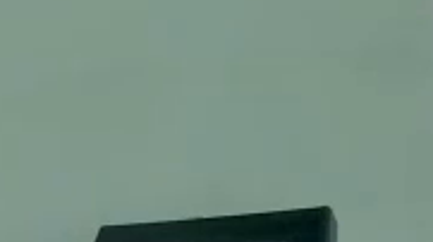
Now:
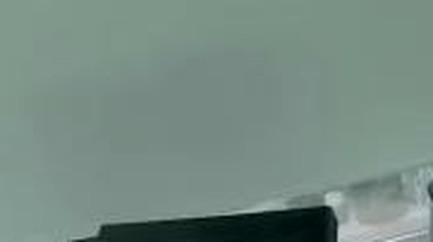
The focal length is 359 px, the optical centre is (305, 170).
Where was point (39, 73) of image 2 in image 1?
[51, 217]
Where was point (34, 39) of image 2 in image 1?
[48, 184]
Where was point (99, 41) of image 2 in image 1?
[111, 195]
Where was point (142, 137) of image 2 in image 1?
out of view
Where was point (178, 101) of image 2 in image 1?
out of view
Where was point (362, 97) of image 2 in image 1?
out of view
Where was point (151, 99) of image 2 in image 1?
out of view
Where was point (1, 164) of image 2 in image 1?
out of view
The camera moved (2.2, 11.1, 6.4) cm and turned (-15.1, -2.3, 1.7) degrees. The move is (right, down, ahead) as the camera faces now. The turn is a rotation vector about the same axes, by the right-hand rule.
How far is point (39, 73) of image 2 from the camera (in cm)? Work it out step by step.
Same point in image 1: (51, 217)
Lens distortion: too large to triangulate
Estimated depth ≈ 52.5 cm
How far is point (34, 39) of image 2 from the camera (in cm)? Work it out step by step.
Same point in image 1: (48, 184)
Lens distortion: too large to triangulate
Estimated depth ≈ 51.2 cm
